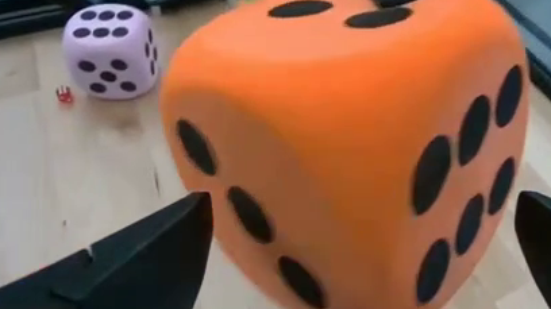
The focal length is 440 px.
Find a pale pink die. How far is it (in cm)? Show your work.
Location: (110, 46)
Opposite edges: (101, 4), (120, 99)
Size in pixels = sqrt((120 - 101)**2 + (99 - 4)**2) = 97 px
True size ~ 10.6 cm
Depth = focal length * true size / size in pixels = 440 * 10.6 / 97 = 48.1 cm
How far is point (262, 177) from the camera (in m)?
0.099
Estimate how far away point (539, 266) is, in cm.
9.8
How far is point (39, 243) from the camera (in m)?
0.394
